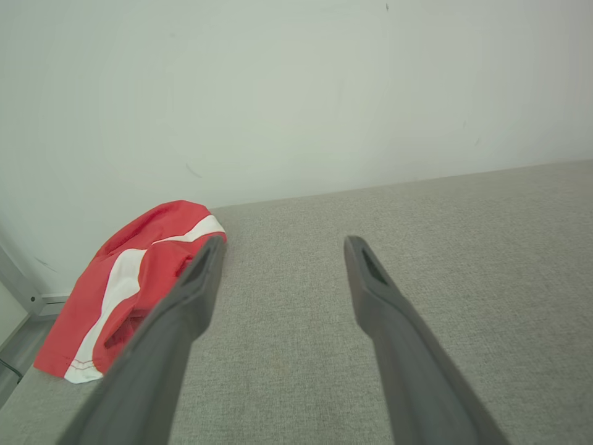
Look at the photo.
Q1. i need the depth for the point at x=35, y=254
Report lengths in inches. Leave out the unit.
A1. 26.1

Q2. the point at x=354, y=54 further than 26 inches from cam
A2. No

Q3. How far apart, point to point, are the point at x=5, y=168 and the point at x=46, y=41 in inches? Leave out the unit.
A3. 10.9

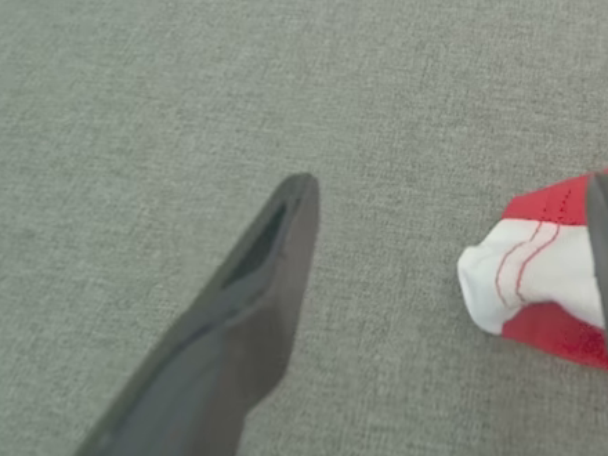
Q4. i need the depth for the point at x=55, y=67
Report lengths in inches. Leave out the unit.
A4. 9.5

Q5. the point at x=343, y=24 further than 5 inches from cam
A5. Yes

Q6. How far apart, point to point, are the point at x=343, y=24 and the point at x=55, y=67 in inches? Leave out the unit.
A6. 3.9

